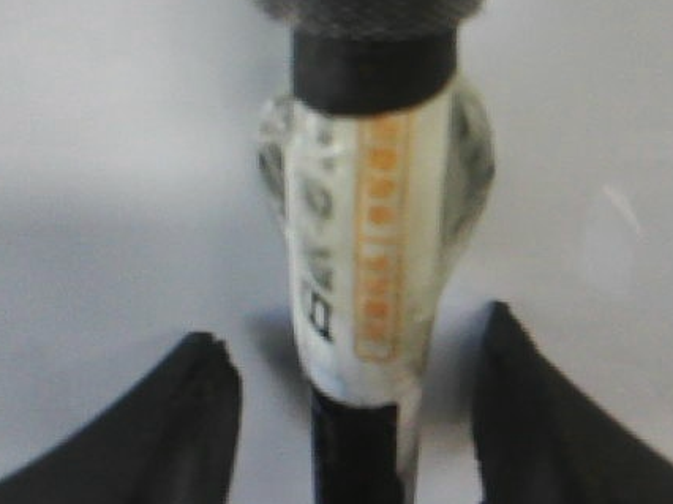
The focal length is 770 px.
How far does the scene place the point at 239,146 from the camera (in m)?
0.107

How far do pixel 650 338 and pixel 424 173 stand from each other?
57 millimetres

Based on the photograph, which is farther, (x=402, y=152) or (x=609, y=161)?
(x=609, y=161)

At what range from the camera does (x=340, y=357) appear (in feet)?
0.319

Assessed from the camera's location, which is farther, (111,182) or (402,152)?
(111,182)

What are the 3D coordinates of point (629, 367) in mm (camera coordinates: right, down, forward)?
(47, 18, 123)

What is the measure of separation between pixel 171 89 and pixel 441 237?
42mm

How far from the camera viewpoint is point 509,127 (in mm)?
101

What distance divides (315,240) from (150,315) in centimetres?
5.0

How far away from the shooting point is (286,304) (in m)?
0.124

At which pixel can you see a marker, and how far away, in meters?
(367, 342), 0.095 meters

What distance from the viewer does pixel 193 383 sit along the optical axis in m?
0.105

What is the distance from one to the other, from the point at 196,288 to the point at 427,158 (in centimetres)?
5.4

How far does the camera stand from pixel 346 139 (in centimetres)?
7.9

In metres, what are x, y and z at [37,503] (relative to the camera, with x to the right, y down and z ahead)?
(-0.028, 0.023, 0.075)

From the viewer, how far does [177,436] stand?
0.094 meters

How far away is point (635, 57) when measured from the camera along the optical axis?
0.093m

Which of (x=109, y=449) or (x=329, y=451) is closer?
(x=109, y=449)
